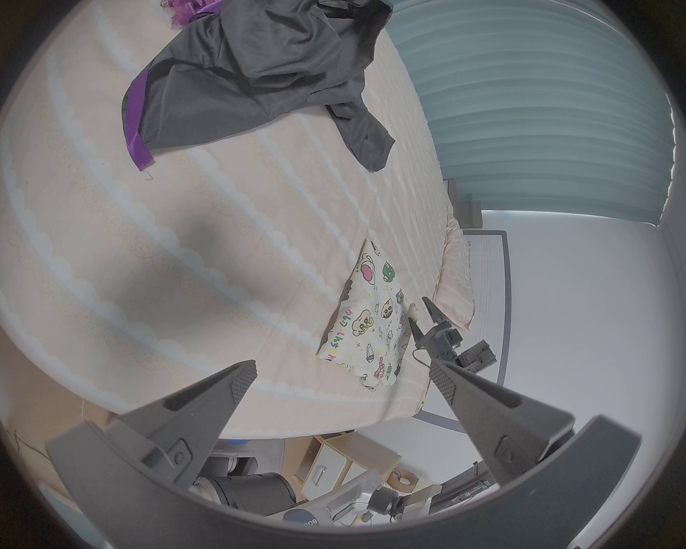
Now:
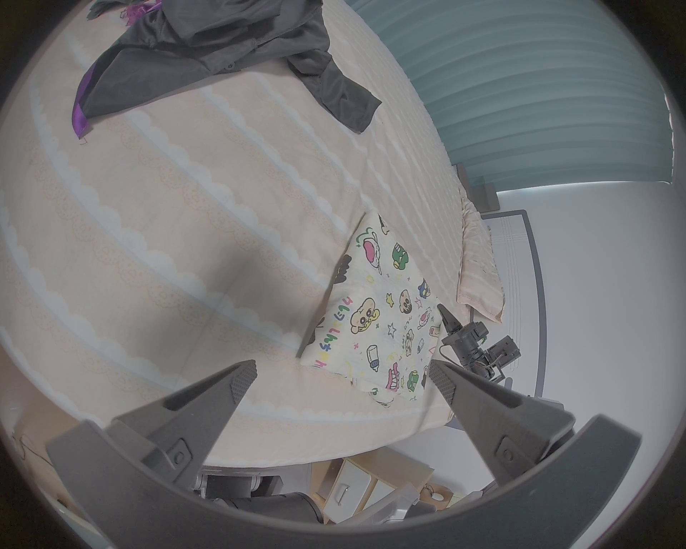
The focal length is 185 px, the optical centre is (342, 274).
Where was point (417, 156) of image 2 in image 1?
[415, 182]
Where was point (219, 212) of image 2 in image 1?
[278, 254]
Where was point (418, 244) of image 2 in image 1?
[405, 264]
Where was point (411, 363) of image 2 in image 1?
[389, 357]
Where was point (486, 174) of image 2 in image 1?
[474, 193]
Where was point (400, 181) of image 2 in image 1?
[398, 211]
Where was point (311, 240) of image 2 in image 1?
[334, 270]
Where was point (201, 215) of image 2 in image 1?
[266, 257]
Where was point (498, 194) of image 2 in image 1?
[483, 212]
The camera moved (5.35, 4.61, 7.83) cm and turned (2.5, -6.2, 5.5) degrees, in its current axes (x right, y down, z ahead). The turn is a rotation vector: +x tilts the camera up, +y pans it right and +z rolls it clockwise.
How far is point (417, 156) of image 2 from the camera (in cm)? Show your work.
Same point in image 1: (415, 182)
Lens distortion: too large to triangulate
Depth ≈ 49.7 cm
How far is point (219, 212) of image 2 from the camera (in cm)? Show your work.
Same point in image 1: (278, 254)
Lens distortion: too large to triangulate
Depth ≈ 13.8 cm
